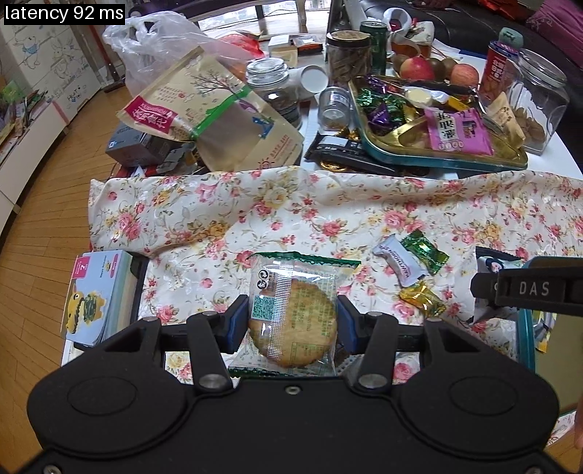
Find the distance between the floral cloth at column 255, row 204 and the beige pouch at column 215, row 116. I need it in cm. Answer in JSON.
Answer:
{"result_cm": 12.6}
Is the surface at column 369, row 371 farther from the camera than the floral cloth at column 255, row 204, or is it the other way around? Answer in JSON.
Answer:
{"result": "floral cloth at column 255, row 204"}
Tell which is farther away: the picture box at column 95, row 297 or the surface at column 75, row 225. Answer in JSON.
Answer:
{"result": "surface at column 75, row 225"}
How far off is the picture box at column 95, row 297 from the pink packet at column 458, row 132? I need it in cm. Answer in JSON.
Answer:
{"result_cm": 53.8}
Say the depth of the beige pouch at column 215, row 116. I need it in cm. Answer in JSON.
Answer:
{"result_cm": 31.1}
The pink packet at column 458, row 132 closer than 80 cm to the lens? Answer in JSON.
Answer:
{"result": true}
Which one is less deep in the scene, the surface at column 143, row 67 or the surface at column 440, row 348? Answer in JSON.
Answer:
{"result": "surface at column 440, row 348"}
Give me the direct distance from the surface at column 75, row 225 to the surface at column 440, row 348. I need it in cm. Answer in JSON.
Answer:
{"result_cm": 126.2}
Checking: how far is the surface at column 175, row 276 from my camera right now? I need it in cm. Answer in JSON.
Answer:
{"result_cm": 32.1}
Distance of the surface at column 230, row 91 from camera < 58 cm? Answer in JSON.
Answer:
{"result": true}
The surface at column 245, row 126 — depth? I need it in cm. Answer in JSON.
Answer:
{"result_cm": 32.8}
